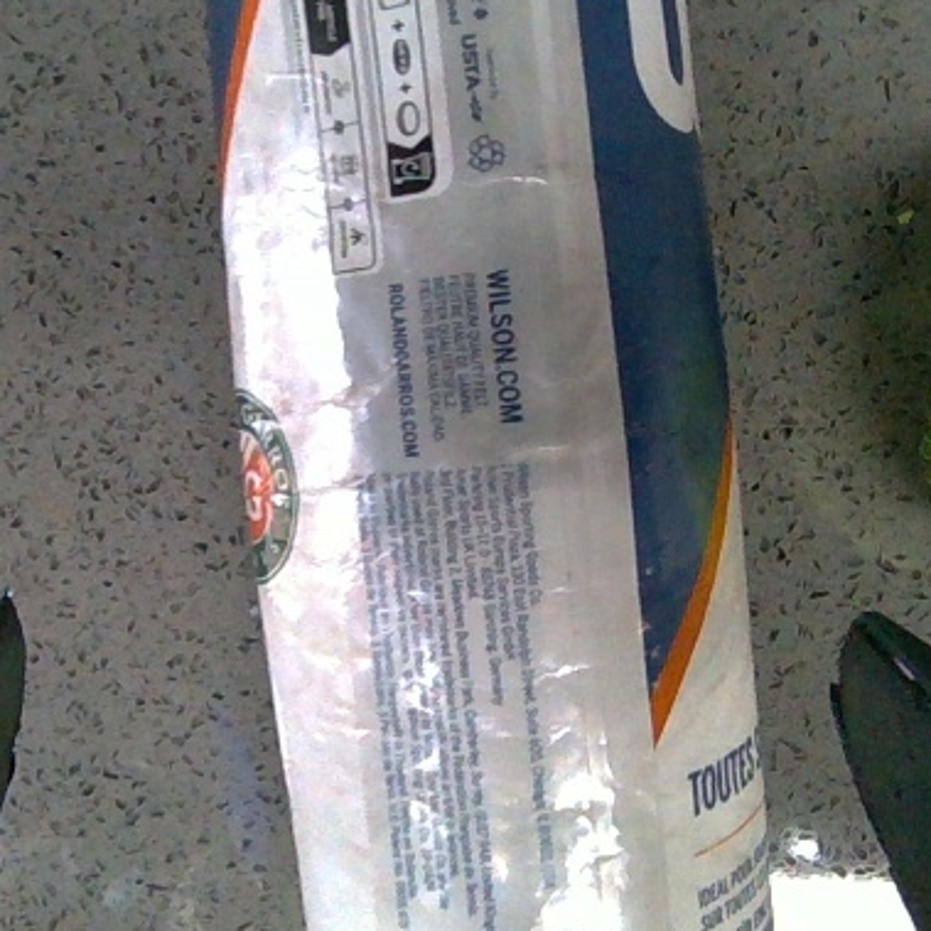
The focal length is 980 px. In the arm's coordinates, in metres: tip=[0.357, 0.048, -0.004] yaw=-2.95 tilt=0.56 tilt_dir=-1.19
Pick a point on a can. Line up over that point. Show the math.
Can: at (487, 445)
Going straight down, the gripper lands at: (417, 588)
Gap right in the picture ≈ 0.010 m
Gap up in the picture ≈ 0.019 m
Picture right, in the arm's axes = (cos(yaw), sin(yaw)) = (cos(-2.95), sin(-2.95)) = (-0.982, -0.190)
Picture up, in the arm's axes = (-sin(yaw), cos(yaw)) = (0.190, -0.982)
Move = gap right × picture right + gap up × picture up = 0.010 × (-0.982, -0.190) + 0.019 × (0.190, -0.982) = (-0.006, -0.021) m
Target = tip + move = (0.357, 0.048) + (-0.006, -0.021) = (0.351, 0.027) m
Length of the move = √((-0.006)² + (-0.021)²) = 0.022 m
Already lined up (within 0.02 m)? 0.022 ≥ 0.02, so no
